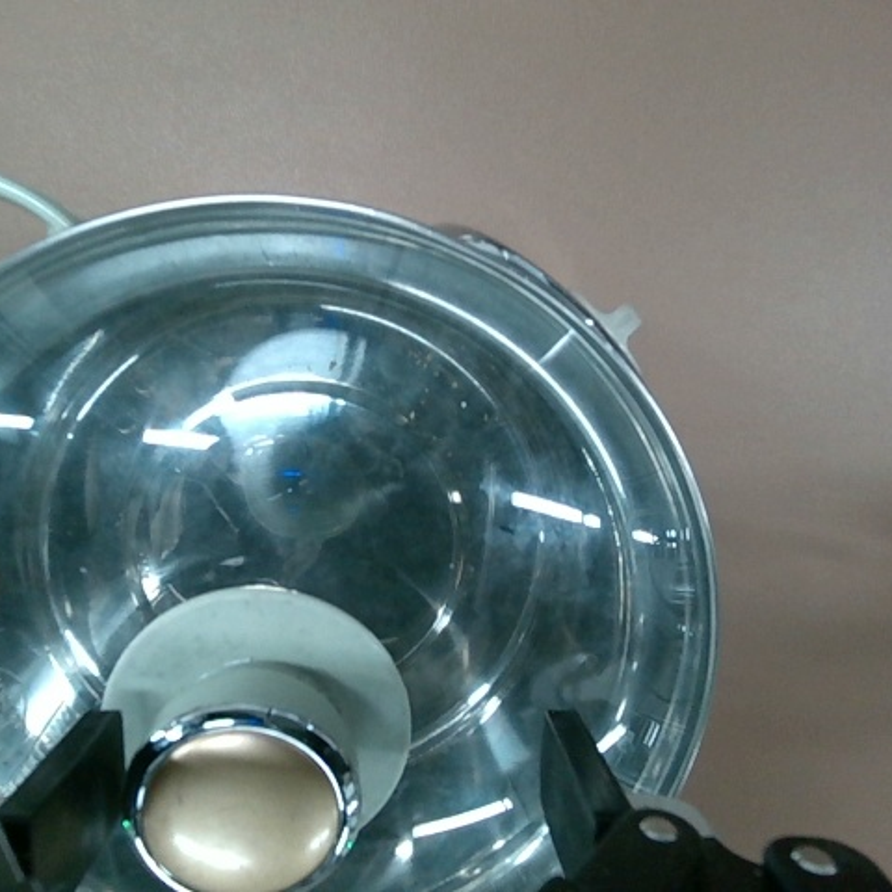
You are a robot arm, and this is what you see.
1. Is the closest approach of the TCP's axis to the lid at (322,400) within 2 in?
No.
2. Need depth of the lid from the camera.
That's 7 in.
